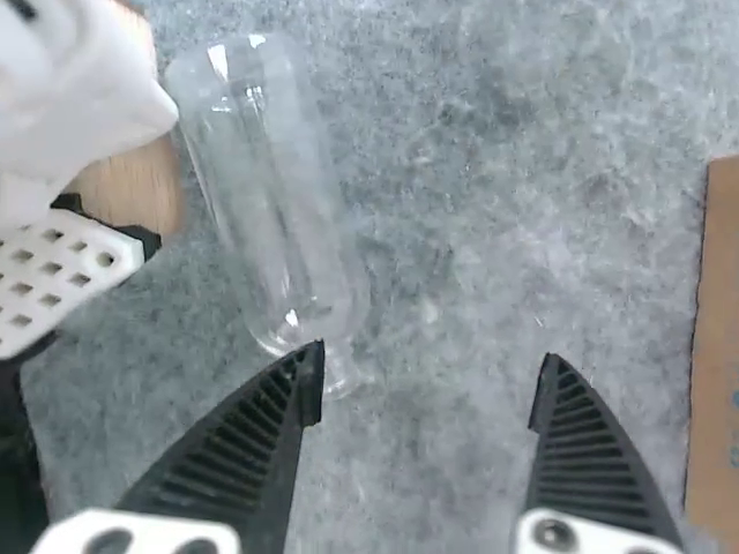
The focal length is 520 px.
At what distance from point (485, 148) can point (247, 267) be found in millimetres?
103

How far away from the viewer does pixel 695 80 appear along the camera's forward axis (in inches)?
8.57

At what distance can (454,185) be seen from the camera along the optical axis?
20.3 cm

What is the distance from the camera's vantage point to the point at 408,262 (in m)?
0.202

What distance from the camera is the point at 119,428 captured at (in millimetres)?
188

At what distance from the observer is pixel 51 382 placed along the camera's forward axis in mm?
184

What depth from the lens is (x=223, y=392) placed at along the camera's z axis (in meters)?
0.193

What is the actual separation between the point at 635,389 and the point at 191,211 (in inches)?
7.52

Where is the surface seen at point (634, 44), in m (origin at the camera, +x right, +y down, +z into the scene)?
(0.103, -0.095, 0.212)

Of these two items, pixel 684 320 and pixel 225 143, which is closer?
pixel 225 143

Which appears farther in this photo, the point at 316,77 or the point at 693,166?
the point at 693,166

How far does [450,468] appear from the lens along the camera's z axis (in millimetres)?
208

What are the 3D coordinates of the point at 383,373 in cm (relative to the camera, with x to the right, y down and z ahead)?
(0.1, 3.7, 20.2)

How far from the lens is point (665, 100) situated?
0.216m

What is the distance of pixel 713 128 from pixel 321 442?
0.679 ft

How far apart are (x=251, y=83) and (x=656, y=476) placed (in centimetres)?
22.7

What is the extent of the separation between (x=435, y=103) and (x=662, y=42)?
10.0 cm

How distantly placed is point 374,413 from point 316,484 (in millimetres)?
34

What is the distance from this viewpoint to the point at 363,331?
0.200 m

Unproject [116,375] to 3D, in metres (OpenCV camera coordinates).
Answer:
(-0.095, 0.035, 0.187)

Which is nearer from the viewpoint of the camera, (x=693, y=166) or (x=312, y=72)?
(x=312, y=72)
